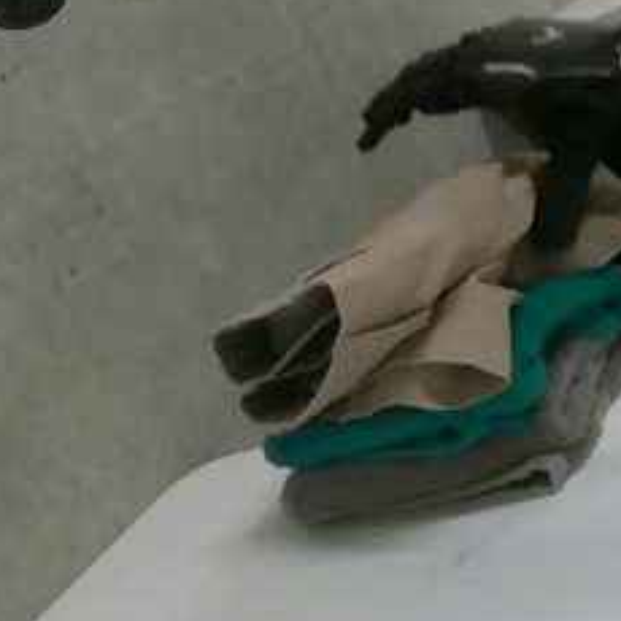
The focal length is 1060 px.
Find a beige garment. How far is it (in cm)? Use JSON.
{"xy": [398, 322], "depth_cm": 54.3}
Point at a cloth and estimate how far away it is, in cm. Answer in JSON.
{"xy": [519, 468], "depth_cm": 59.3}
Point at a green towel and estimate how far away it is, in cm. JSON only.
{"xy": [584, 306], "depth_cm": 61.3}
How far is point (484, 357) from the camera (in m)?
0.544
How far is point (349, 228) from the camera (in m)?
1.320
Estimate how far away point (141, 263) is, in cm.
100.8
